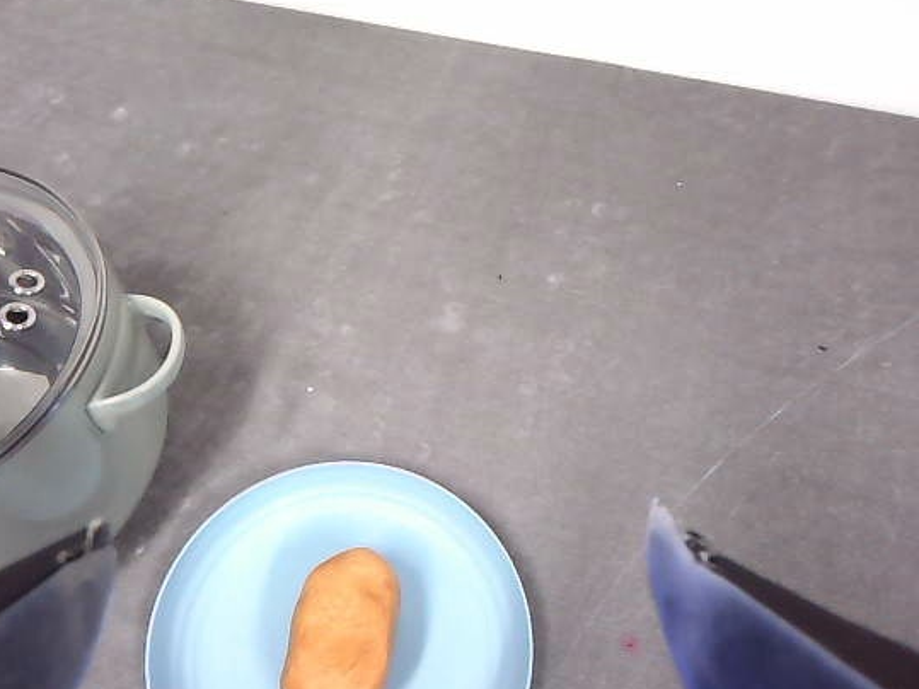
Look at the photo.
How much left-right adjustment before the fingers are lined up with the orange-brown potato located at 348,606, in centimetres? Left: 1.8 cm.
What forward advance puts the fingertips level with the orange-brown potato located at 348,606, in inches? 7.7 in.
